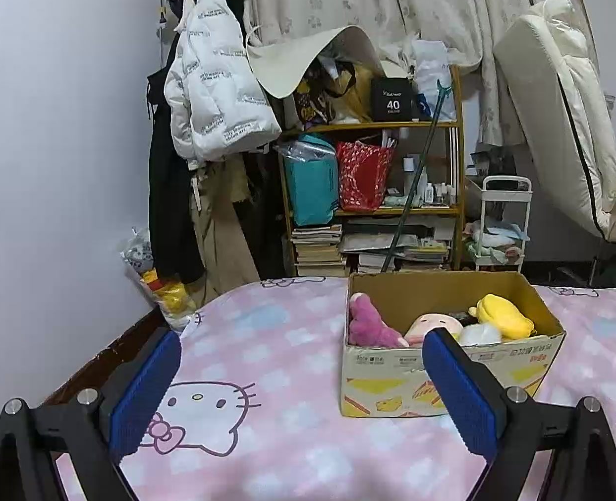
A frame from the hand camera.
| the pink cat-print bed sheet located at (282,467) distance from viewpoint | 24.9 centimeters |
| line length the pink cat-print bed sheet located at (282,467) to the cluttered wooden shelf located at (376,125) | 103.8 centimeters |
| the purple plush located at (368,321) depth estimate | 33.7 centimeters |
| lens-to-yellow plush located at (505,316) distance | 29.0 centimeters |
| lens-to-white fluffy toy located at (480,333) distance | 27.3 centimeters |
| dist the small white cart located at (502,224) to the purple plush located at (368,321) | 100.6 centimeters |
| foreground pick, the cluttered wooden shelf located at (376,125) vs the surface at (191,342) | the surface at (191,342) |
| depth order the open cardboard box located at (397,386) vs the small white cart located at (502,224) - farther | the small white cart |
